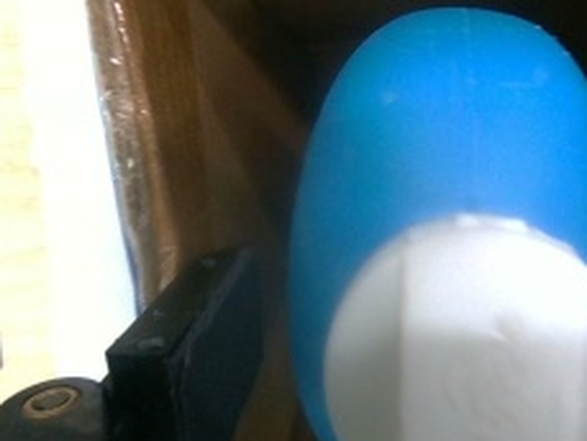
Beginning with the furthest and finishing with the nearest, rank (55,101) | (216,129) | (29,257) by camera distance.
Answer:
(29,257), (55,101), (216,129)

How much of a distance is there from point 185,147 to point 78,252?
0.21 meters

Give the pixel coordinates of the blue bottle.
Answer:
(462, 196)

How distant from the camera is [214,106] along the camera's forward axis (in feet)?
0.40

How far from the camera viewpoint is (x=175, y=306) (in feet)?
0.25

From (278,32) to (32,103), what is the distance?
168mm

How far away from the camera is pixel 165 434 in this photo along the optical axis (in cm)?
6.8

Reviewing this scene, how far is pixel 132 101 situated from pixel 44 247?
0.24 meters

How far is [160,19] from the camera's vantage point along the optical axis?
100 millimetres

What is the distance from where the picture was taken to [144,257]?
0.09m

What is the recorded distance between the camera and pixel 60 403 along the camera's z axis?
66 millimetres

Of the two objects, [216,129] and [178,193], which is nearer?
[178,193]

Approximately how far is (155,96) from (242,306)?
3.8cm

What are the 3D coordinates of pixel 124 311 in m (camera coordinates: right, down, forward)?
(-0.083, 0.046, 0.290)

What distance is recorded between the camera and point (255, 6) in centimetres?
15.3

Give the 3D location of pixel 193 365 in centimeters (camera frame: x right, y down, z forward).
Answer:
(-1.2, 1.8, 6.9)

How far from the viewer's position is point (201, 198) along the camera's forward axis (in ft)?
0.32

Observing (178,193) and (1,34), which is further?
(1,34)
